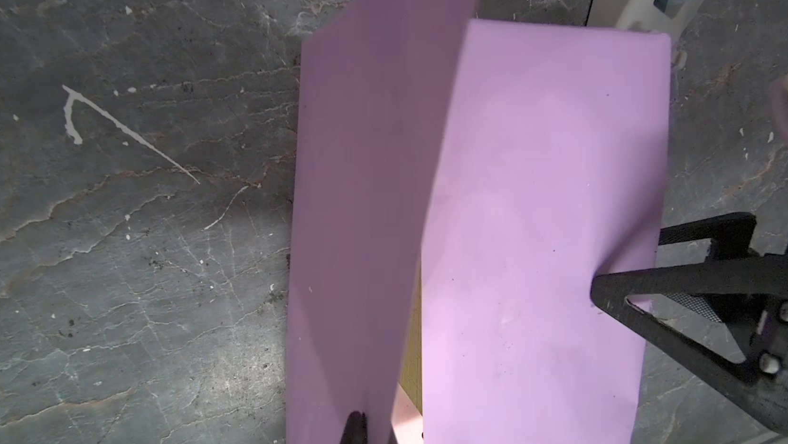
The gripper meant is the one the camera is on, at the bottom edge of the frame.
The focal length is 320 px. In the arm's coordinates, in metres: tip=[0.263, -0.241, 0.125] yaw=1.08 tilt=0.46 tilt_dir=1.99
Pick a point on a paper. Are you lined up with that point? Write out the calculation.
Paper: pixel (545, 206)
Where the gripper would land: (312, 316)
Offset right in the picture ~ 0.100 m
Offset up in the picture ~ 0.064 m
Picture right, in the arm's axes = (cos(yaw), sin(yaw)) = (cos(1.08), sin(1.08)) = (0.471, 0.882)
Picture up, in the arm's axes = (-sin(yaw), cos(yaw)) = (-0.882, 0.471)
Move = offset right * picture right + offset up * picture up = 0.100 * (0.471, 0.882) + 0.064 * (-0.882, 0.471) = (-0.009, 0.118) m
Target = tip + move = (0.263, -0.241) + (-0.009, 0.118) = (0.254, -0.123) m
Distance to move = sqrt((-0.009)**2 + 0.118**2) = 0.118 m
Lined up (within 0.02 m)? 0.118 >= 0.02, so no
